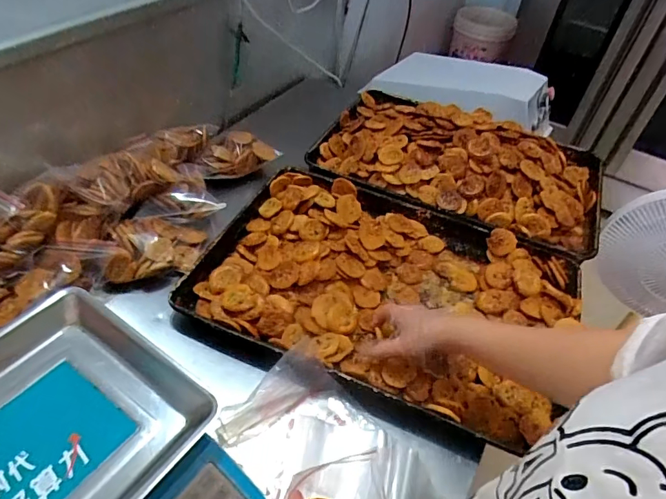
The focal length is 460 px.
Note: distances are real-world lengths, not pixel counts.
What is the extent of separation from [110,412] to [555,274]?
72.9 centimetres

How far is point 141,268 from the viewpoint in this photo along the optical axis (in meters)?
0.741

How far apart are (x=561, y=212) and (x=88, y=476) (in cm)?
87.6

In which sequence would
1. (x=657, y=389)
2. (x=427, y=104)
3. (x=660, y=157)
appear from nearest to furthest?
(x=657, y=389), (x=427, y=104), (x=660, y=157)

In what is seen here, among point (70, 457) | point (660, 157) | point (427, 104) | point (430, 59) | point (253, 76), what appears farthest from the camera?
point (660, 157)

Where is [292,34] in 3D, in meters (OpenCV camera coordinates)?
(-0.101, -0.528, 1.118)

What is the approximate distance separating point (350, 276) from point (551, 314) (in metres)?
0.331

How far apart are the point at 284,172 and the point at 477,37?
5.448 feet

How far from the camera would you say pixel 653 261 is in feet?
3.141

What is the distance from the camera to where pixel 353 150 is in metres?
0.985

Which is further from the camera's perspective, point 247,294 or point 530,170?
point 530,170

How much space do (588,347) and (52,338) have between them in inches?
23.93

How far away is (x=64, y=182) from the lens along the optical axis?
0.736m

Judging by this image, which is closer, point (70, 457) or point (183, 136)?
point (70, 457)

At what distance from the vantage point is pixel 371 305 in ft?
2.498

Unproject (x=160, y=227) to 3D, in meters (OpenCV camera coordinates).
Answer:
(-0.300, -0.038, 0.790)

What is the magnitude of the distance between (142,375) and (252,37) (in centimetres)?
85.8

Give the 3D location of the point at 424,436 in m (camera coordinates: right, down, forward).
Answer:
(0.125, 0.254, 0.618)

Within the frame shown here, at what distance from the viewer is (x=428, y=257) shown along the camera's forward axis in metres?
0.853

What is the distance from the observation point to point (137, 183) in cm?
79.2

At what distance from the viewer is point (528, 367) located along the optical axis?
486mm

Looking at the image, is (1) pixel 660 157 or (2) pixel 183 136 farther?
(1) pixel 660 157

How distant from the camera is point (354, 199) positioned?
34.72 inches
